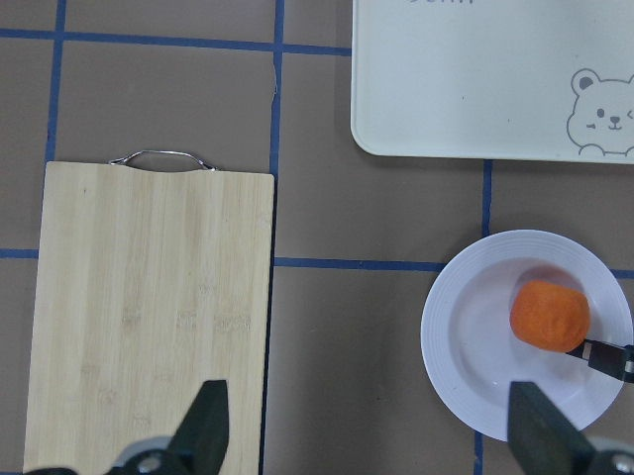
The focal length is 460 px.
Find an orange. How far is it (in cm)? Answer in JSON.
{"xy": [549, 312], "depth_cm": 46.1}
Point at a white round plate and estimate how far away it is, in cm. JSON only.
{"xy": [474, 355], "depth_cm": 50.2}
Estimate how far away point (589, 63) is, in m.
0.532
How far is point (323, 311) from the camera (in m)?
0.506
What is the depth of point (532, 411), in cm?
12.8
